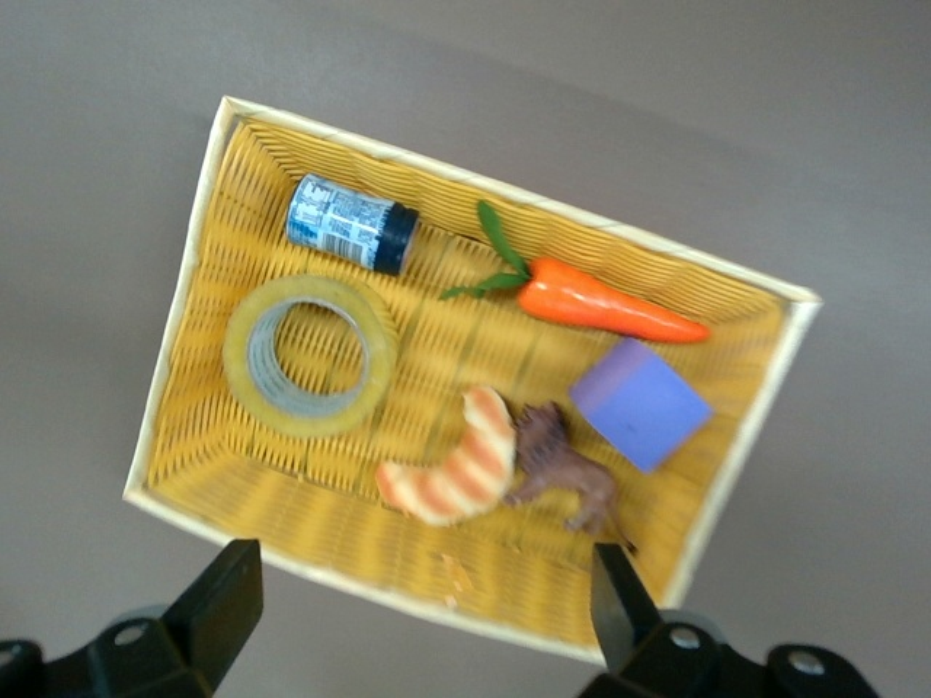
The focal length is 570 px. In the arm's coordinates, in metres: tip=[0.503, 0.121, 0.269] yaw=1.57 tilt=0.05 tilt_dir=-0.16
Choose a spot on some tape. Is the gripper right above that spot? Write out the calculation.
Tape: at (269, 396)
Going straight down, the gripper lands at: (454, 370)
Offset right in the image: about -0.126 m
Offset up in the image: about -0.008 m
Image right, in the arm's axes = (cos(yaw), sin(yaw)) = (cos(1.57), sin(1.57)) = (0.001, 1.000)
Image up, in the arm's axes = (-sin(yaw), cos(yaw)) = (-1.000, 0.001)
Move = offset right * image right + offset up * image up = -0.126 * (0.001, 1.000) + (-0.008) * (-1.000, 0.001) = (0.008, -0.126) m
Goal = tip + move = (0.503, 0.121) + (0.008, -0.126) = (0.511, -0.005) m
Length of the move = sqrt(0.008^2 + (-0.126)^2) = 0.126 m
Lined up (within 0.02 m)? 0.126 >= 0.02, so no
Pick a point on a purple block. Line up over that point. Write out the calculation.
Purple block: at (637, 403)
Going straight down, the gripper lands at: (454, 370)
Offset right in the image: about 0.122 m
Offset up in the image: about -0.011 m
Image right, in the arm's axes = (cos(yaw), sin(yaw)) = (cos(1.57), sin(1.57)) = (0.001, 1.000)
Image up, in the arm's axes = (-sin(yaw), cos(yaw)) = (-1.000, 0.001)
Move = offset right * image right + offset up * image up = 0.122 * (0.001, 1.000) + (-0.011) * (-1.000, 0.001) = (0.011, 0.122) m
Goal = tip + move = (0.503, 0.121) + (0.011, 0.122) = (0.514, 0.243) m
Length of the move = sqrt(0.011^2 + 0.122^2) = 0.122 m
Lined up before moving (within 0.02 m)? 0.122 >= 0.02, so no
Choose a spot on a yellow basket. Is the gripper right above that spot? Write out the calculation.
Yellow basket: at (502, 575)
Going straight down, the gripper lands at: (454, 370)
Offset right in the image: about 0.035 m
Offset up in the image: about -0.155 m
Image right, in the arm's axes = (cos(yaw), sin(yaw)) = (cos(1.57), sin(1.57)) = (0.001, 1.000)
Image up, in the arm's axes = (-sin(yaw), cos(yaw)) = (-1.000, 0.001)
Move = offset right * image right + offset up * image up = 0.035 * (0.001, 1.000) + (-0.155) * (-1.000, 0.001) = (0.155, 0.035) m
Goal = tip + move = (0.503, 0.121) + (0.155, 0.035) = (0.658, 0.156) m
Length of the move = sqrt(0.155^2 + 0.035^2) = 0.159 m
Lined up (within 0.02 m)? 0.159 >= 0.02, so no
